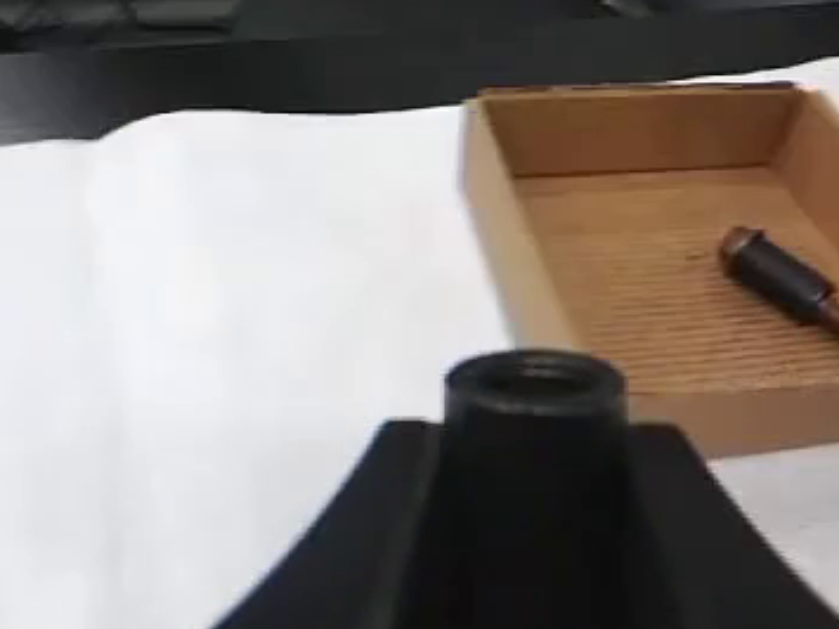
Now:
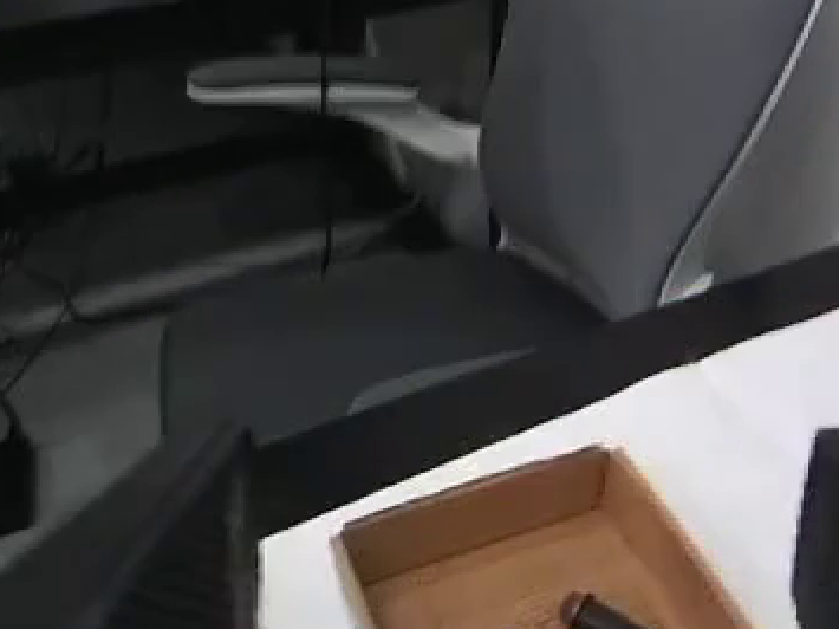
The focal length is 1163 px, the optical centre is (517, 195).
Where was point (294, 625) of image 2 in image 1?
[398, 199]
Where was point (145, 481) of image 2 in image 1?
on the gripper
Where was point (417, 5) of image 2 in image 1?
out of view
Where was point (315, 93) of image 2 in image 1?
out of view
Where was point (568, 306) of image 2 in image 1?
hidden
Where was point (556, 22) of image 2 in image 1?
out of view
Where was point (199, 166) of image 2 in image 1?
out of view
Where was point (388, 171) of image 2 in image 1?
out of view
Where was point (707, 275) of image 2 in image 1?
out of view
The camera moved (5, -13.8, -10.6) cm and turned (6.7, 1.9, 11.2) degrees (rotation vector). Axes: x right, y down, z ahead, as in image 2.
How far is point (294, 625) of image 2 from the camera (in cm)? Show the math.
Same point in image 1: (398, 199)
Lens distortion: small
With the camera's turn undone = (398, 199) rotated by (-6.7, -1.9, -11.2) degrees = (374, 362)
Shift in y = 362 - 625 = -263 px
Pixels from centre = 362 - 195 = 167 px
Depth = (focal length * move down - pixels from centre * move ahead) / shift = (1163 * (-13.8) - 167 * (-10.6)) / (-263) = (-16049.4 - (-1770.2)) / (-263) = -14279.2 / (-263) = 54.3 cm
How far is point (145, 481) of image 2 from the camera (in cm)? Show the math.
Same point in image 1: it moves with the camera, so can't triangulate
Estimated depth ~ 10.0 cm
